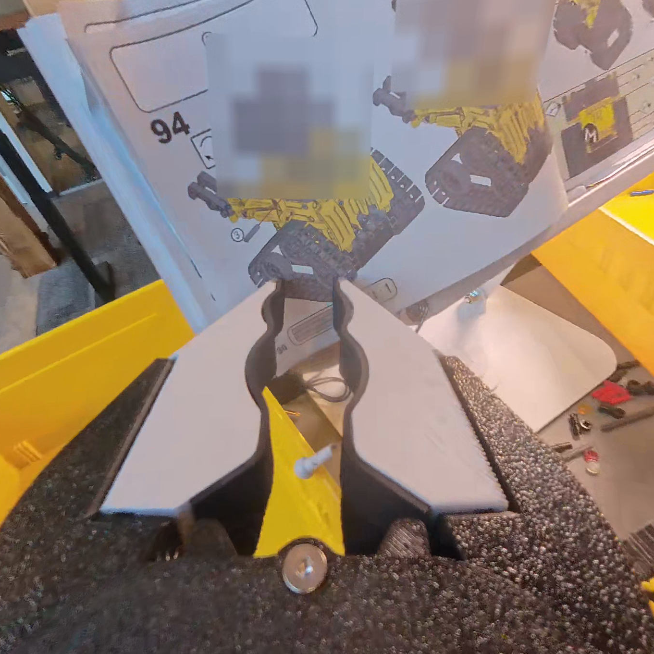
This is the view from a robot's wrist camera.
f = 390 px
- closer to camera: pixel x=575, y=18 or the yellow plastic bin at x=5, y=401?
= pixel x=575, y=18
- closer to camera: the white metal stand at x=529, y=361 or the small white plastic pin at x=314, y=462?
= small white plastic pin
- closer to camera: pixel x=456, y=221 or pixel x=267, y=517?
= pixel x=456, y=221
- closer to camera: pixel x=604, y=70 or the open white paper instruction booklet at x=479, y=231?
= open white paper instruction booklet at x=479, y=231
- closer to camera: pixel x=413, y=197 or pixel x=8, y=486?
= pixel x=413, y=197
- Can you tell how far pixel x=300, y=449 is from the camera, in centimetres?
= 19.8
